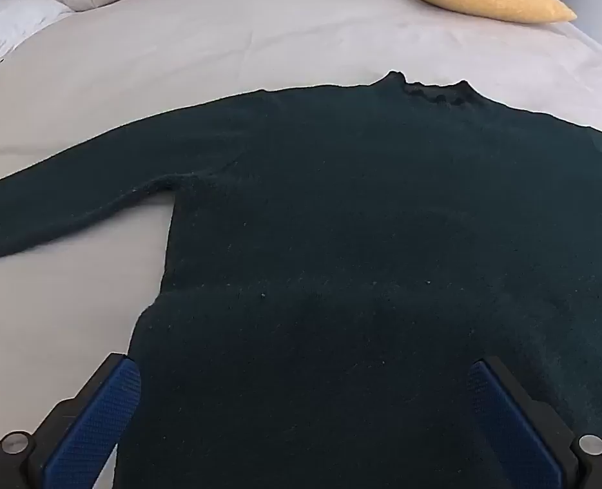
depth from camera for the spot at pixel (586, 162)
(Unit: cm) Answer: about 34.1 cm
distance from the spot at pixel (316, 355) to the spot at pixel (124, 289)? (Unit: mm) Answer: about 132 mm
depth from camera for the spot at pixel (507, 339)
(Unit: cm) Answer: about 20.6 cm
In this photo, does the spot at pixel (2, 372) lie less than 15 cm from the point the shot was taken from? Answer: no
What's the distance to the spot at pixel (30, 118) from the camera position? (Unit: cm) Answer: about 40.6 cm
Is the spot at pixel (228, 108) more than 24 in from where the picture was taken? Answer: no
